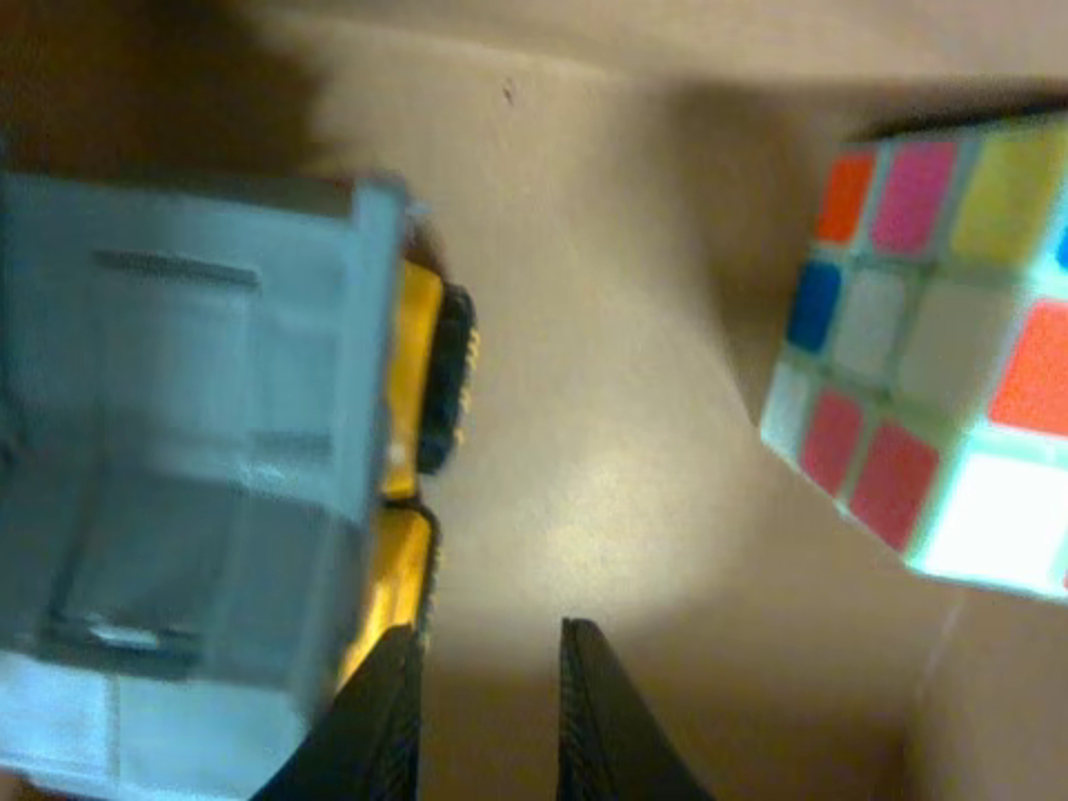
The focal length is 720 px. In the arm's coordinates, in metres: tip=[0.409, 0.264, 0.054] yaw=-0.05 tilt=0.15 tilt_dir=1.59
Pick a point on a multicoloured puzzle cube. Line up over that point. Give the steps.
Multicoloured puzzle cube: pixel (977, 408)
Where the gripper would land: (473, 485)
Error right in the picture ≈ 0.061 m
Error up in the picture ≈ 0.035 m
Picture right, in the arm's axes = (cos(yaw), sin(yaw)) = (cos(-0.05), sin(-0.05)) = (0.999, -0.050)
Picture up, in the arm's axes = (-sin(yaw), cos(yaw)) = (0.050, 0.999)
Move = error right × picture right + error up × picture up = 0.061 × (0.999, -0.050) + 0.035 × (0.050, 0.999) = (0.063, 0.032) m
New position = tip + move = (0.409, 0.264) + (0.063, 0.032) = (0.472, 0.296) m
Length of the move = √(0.063² + 0.032²) = 0.071 m
Already lined up (within 0.02 m)? 0.071 ≥ 0.02, so no
